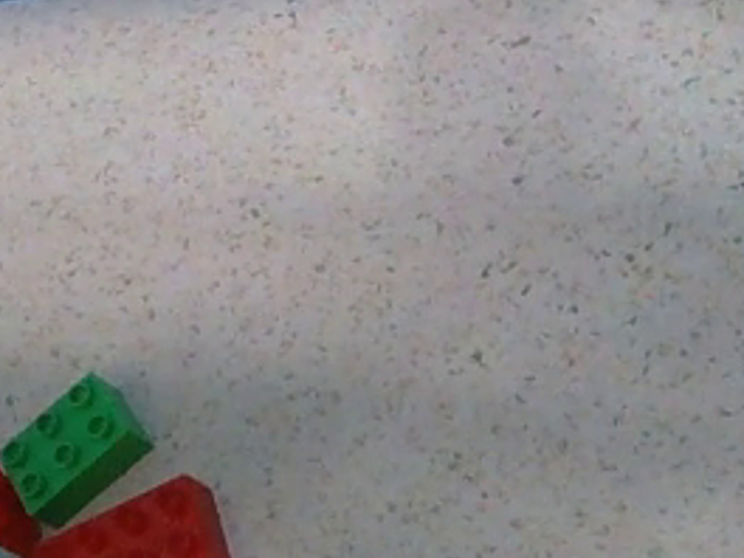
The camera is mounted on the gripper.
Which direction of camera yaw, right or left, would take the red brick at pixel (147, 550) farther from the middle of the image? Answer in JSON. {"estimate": "right"}
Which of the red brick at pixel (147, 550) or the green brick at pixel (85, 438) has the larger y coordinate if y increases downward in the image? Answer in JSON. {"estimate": "the red brick"}
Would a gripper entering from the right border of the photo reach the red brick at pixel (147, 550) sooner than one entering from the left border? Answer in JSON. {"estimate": "no"}
